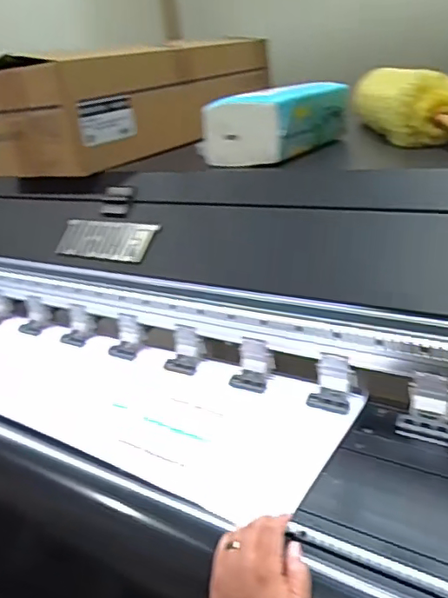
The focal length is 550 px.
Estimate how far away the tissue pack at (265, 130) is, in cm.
64.2
